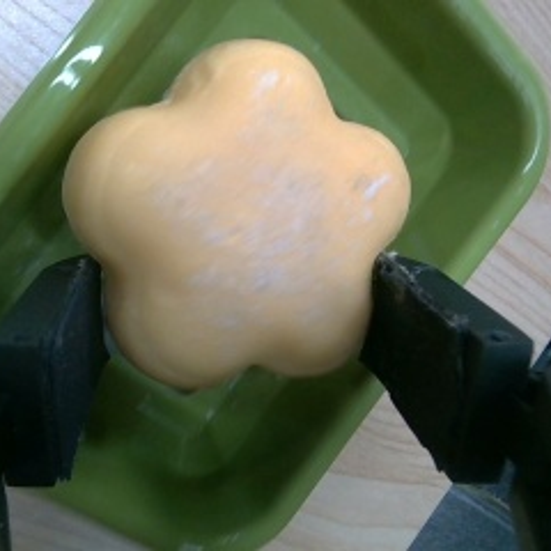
need width of the yellow flower-shaped soap
In cm, please. A rough figure will do. Return JSON. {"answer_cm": 5}
How distant is the yellow flower-shaped soap at (237, 193) from the green dish at (203, 464) (cm)? A rough figure will do. Return JSON. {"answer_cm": 8}
